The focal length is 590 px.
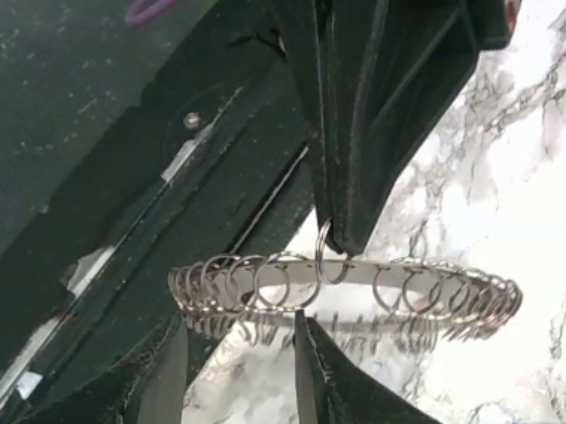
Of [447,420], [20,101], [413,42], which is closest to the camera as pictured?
[413,42]

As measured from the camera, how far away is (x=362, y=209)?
181 millimetres

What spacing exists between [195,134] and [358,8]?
0.268m

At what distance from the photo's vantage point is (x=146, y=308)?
36.1 cm

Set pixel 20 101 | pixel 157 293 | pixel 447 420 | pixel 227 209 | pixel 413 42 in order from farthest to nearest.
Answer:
1. pixel 20 101
2. pixel 227 209
3. pixel 157 293
4. pixel 447 420
5. pixel 413 42

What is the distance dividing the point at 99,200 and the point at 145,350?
0.947 ft

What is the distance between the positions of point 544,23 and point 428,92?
1.051 ft

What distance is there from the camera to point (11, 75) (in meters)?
0.443

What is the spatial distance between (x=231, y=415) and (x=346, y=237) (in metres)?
0.193

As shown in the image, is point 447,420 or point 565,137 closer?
point 447,420

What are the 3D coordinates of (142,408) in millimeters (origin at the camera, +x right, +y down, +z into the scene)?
(-23, 32, 93)

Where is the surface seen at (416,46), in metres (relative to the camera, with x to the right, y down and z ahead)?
(0.040, -0.050, 0.182)

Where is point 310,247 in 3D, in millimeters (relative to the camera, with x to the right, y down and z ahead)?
(17, 23, 377)

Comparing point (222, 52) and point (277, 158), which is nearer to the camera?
point (277, 158)

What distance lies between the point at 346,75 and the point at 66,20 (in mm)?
372

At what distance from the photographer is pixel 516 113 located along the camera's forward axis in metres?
0.422

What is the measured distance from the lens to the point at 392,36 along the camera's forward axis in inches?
7.07

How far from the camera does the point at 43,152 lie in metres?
0.410

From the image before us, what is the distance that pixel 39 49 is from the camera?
45.3 centimetres

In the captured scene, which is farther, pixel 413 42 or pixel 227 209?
pixel 227 209

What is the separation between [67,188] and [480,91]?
299 mm

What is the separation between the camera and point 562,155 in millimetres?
406

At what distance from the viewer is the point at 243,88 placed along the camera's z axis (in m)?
0.432
